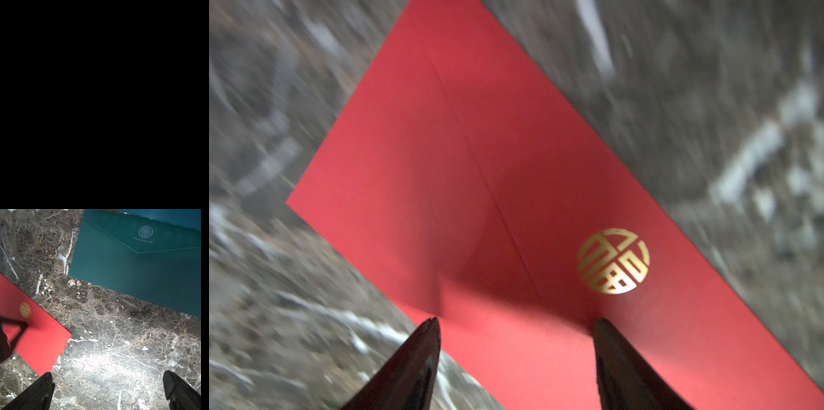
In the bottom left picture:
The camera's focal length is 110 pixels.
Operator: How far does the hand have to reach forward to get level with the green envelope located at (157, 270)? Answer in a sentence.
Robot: The forward distance from the fingertips along the gripper's axis to the green envelope located at (157, 270) is 11.4 centimetres.
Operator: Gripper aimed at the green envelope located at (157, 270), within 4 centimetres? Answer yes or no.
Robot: no
